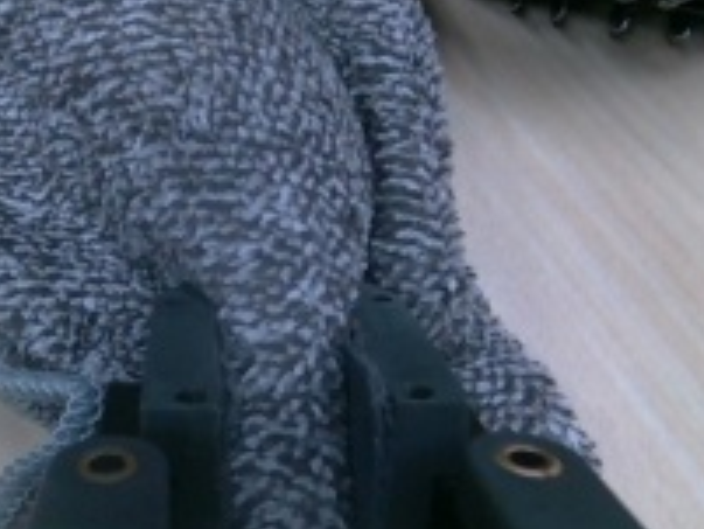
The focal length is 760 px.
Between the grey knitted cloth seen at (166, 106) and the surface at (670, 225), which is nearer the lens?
grey knitted cloth seen at (166, 106)
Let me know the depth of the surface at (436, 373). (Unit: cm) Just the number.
8.1
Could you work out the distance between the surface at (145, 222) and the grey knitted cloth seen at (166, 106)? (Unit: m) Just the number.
0.015
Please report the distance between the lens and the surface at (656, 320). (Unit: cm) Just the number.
14.1
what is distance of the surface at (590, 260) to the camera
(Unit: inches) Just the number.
5.6
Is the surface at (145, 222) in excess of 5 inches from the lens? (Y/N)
N.
